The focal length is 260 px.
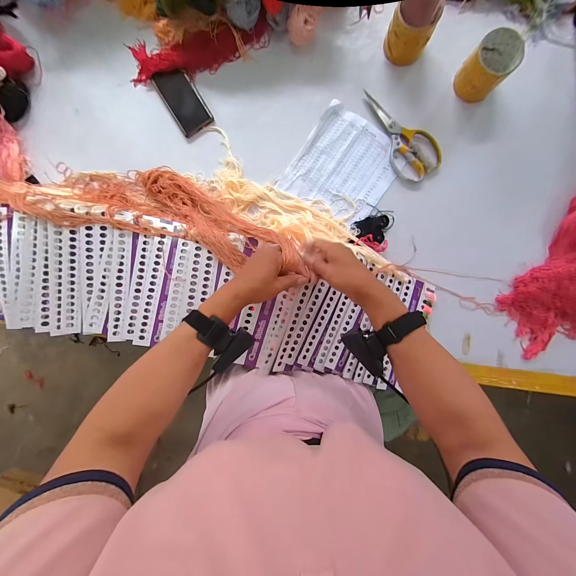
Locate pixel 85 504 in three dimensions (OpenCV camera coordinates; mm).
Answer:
(-143, 153, 182)

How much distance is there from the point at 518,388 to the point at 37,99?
1276mm

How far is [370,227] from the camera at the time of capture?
1.808ft

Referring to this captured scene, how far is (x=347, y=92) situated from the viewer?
55.5cm

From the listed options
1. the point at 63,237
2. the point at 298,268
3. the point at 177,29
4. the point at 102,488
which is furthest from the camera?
the point at 177,29

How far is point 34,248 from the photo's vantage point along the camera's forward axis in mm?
470

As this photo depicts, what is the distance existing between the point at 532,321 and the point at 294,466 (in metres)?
0.647

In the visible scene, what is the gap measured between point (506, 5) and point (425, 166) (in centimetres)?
36.6

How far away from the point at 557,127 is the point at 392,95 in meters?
0.343

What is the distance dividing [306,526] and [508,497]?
6.67 inches

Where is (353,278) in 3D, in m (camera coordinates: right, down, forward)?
(0.095, -0.013, 0.372)

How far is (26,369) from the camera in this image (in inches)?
53.04

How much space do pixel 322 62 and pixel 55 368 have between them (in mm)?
1752

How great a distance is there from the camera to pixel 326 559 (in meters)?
0.148

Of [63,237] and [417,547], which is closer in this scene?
[417,547]

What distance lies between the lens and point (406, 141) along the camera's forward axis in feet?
1.800

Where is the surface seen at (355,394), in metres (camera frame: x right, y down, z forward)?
(0.124, 0.196, 0.473)

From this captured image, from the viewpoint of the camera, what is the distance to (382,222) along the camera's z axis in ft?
1.842

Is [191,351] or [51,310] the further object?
[51,310]

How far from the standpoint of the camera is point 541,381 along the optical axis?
571 millimetres

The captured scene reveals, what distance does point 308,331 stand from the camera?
1.609 feet

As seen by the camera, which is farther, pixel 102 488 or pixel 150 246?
pixel 150 246

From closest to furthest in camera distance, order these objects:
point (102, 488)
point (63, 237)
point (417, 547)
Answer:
1. point (417, 547)
2. point (102, 488)
3. point (63, 237)
